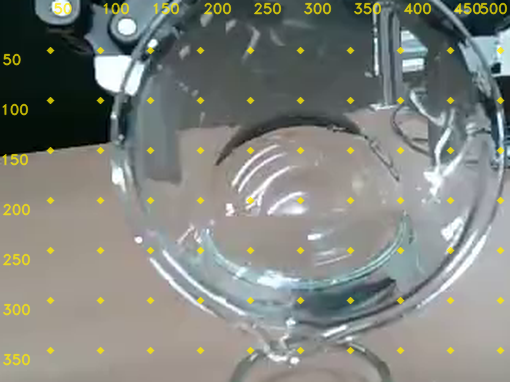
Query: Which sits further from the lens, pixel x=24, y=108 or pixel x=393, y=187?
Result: pixel x=24, y=108
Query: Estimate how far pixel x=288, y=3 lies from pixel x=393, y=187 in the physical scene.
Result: around 6 centimeters
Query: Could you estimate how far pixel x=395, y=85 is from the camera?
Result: around 17 centimeters
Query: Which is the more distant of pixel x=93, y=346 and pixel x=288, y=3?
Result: pixel x=93, y=346
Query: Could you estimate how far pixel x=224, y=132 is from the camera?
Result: around 18 centimeters
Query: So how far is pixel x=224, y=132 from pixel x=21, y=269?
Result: around 56 centimeters
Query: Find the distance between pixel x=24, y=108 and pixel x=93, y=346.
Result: around 84 centimeters
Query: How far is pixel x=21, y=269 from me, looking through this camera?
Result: around 68 centimeters
